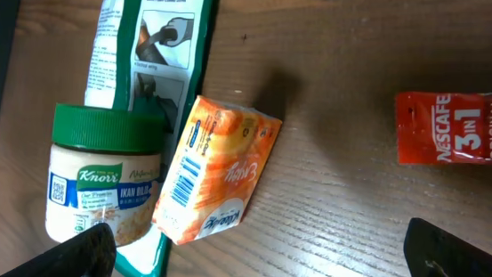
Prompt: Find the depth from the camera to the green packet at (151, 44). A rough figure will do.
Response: 22 centimeters.

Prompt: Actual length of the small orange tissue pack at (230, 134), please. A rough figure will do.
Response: 7 centimeters.

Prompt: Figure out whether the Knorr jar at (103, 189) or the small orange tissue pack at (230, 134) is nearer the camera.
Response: The small orange tissue pack.

